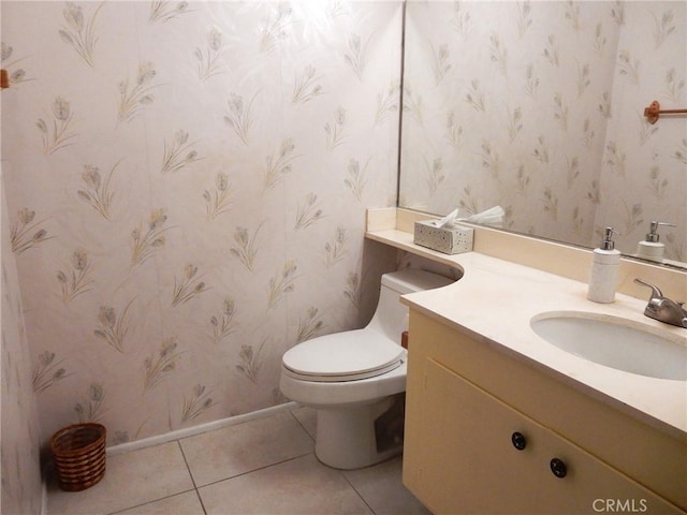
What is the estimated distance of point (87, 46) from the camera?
1.41 m

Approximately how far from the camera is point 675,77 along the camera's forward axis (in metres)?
1.11

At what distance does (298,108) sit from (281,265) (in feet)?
2.06

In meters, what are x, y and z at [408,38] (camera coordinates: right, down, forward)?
(0.28, -0.93, 1.93)

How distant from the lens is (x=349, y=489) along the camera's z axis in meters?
1.59

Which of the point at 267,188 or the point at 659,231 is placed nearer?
the point at 659,231

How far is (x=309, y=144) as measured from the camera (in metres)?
1.82

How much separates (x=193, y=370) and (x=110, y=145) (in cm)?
90

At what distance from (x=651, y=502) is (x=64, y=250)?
5.47ft

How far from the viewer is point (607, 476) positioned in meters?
0.79

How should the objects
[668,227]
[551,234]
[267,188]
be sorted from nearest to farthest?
[668,227] < [551,234] < [267,188]

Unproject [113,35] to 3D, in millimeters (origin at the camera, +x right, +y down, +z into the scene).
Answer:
(-726, -699, 1434)

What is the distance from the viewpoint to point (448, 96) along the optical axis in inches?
71.9

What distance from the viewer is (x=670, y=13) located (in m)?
1.12

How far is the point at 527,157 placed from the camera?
1.57m

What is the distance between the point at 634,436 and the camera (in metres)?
0.74

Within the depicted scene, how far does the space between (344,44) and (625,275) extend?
1.30 meters

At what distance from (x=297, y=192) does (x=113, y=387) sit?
101 centimetres

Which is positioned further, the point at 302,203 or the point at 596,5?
the point at 302,203

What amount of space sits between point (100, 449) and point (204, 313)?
575 millimetres

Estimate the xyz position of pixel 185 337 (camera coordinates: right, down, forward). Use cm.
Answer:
(-62, 31, 177)

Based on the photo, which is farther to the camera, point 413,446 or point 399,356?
point 399,356

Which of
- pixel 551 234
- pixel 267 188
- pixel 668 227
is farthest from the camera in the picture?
pixel 267 188
